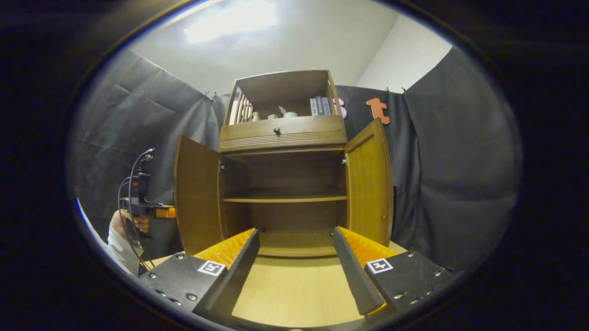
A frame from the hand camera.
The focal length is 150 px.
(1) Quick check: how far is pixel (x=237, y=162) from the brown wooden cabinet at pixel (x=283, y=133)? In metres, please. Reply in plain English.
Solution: The distance from pixel (x=237, y=162) to the brown wooden cabinet at pixel (x=283, y=133) is 0.364 m.
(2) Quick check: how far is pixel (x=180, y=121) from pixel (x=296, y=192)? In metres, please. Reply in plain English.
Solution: The distance from pixel (x=180, y=121) to pixel (x=296, y=192) is 1.114 m.
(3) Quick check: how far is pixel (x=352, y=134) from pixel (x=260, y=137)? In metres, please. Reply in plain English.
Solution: The distance from pixel (x=352, y=134) to pixel (x=260, y=137) is 0.722 m.
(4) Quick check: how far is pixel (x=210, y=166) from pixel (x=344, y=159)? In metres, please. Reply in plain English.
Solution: The distance from pixel (x=210, y=166) to pixel (x=344, y=159) is 0.588 m.
